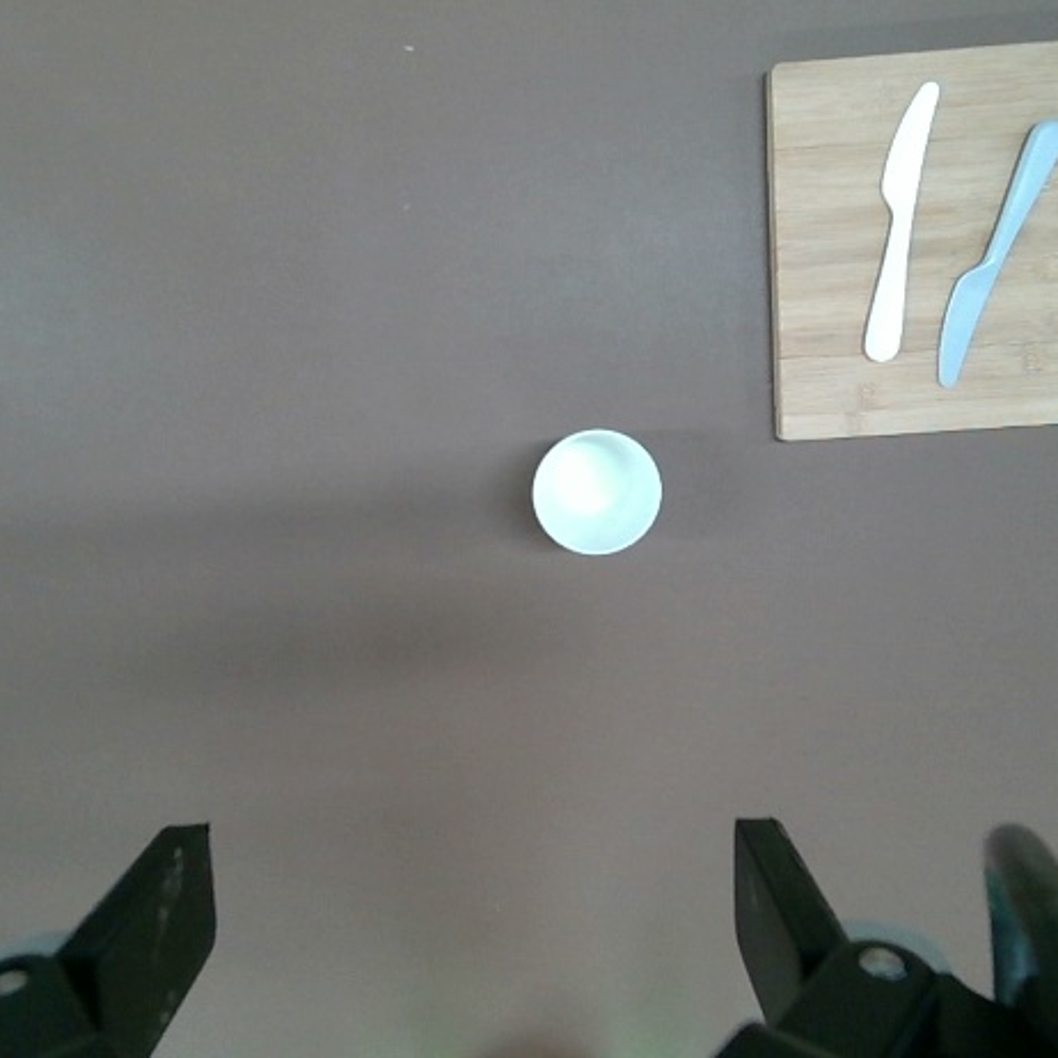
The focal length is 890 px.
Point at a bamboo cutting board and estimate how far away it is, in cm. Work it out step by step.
Pixel: (825, 326)
Edge pixels: (1004, 47), (1031, 424)
Apparent size = sqrt((1031 - 1004)**2 + (424 - 47)**2) = 378 px
Actual size ~ 23.7 cm
Distance = focal length * actual size / apparent size = 890 * 23.7 / 378 = 55.8 cm
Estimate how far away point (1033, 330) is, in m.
0.574
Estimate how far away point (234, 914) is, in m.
0.671
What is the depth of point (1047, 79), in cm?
54.7
